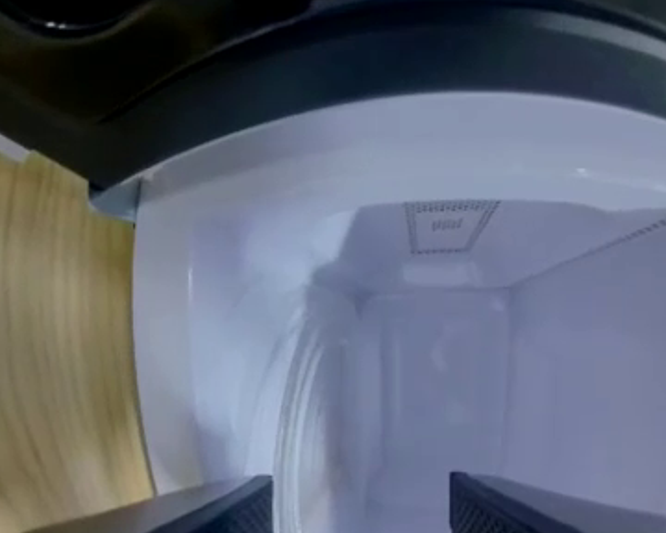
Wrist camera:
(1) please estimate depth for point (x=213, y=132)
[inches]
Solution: 2.8
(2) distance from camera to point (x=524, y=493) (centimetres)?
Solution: 4.8
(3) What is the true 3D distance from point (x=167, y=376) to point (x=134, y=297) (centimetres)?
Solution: 3.2
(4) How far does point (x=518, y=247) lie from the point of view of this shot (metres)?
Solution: 0.185
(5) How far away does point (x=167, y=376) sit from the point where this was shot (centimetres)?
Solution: 8.2
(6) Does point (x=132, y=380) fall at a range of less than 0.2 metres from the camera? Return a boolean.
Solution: true
